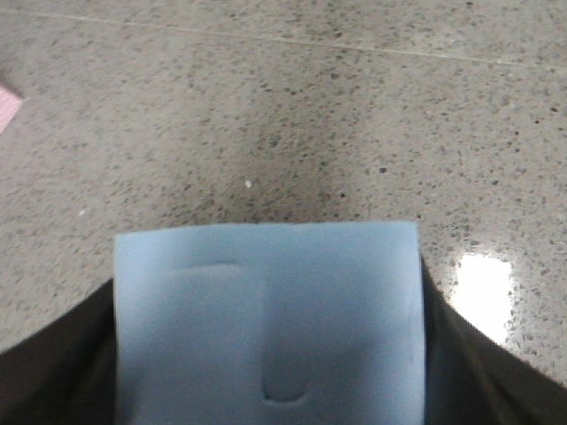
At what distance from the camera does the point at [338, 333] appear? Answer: 9.3 cm
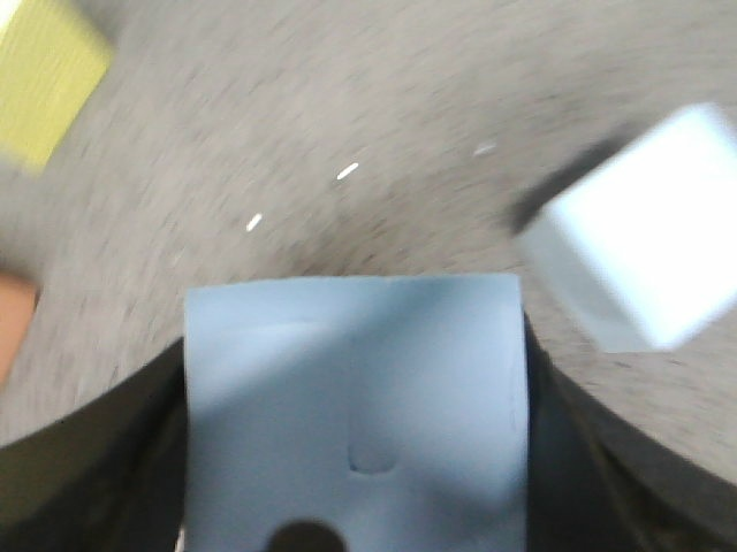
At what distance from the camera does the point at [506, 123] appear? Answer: 25.2 cm
